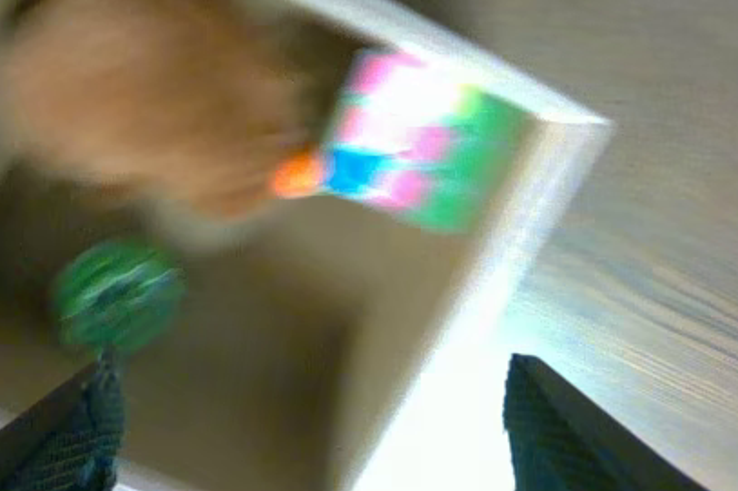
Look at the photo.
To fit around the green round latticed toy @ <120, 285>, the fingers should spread 5.8 cm.
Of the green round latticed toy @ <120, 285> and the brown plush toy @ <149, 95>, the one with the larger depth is the green round latticed toy.
